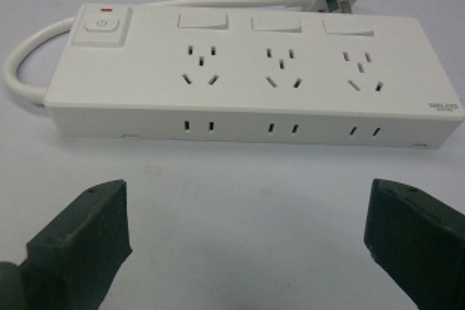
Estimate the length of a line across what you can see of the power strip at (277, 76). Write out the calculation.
Real size ≈ 20.8 cm
Edges: (56, 69), (450, 82)
Size in pixels = √((450 - 56)² + (82 - 69)²) = 394 px
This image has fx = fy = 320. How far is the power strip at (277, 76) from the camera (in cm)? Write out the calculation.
Distance from the camera = focal length × real size / size in pixels = 320 × 20.8 / 394 = 16.9 cm
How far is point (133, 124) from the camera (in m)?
0.165
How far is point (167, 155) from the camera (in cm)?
16.9
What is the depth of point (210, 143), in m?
0.175
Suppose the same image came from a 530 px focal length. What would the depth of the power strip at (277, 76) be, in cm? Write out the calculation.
Distance from the camera = focal length × real size / size in pixels = 530 × 20.8 / 394 = 28.0 cm
